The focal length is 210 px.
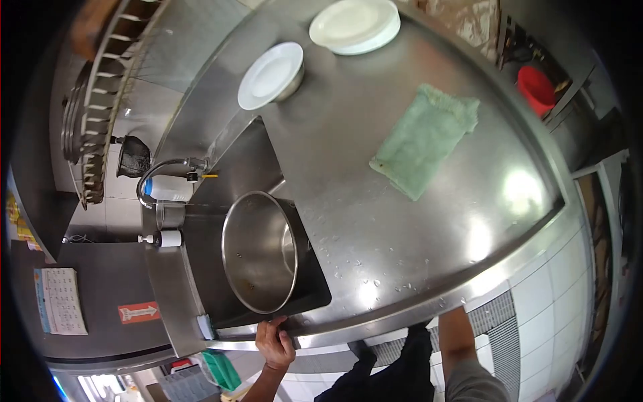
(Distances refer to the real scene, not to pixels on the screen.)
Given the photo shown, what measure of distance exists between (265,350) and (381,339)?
3.140ft

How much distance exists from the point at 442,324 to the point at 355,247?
285mm

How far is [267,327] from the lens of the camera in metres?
0.383

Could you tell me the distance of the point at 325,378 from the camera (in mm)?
1351

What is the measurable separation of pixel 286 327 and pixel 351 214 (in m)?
0.297

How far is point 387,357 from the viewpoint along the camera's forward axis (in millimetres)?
1087

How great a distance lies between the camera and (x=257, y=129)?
22.07 inches

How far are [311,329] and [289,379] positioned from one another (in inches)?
70.78

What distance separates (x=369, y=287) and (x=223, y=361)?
1.696m

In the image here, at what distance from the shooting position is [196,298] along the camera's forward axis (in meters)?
0.686

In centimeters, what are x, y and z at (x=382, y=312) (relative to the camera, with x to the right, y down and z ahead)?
(10.6, 17.6, 31.4)

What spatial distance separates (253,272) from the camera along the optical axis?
0.732 m

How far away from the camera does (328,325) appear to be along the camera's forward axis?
0.364 meters

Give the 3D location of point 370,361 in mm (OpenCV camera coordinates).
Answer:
(310, 939, 997)

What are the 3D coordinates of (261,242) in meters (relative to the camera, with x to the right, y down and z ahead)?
(-0.241, 0.132, 0.807)

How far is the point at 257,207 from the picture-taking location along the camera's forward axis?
2.656 ft

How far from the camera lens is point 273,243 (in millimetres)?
838
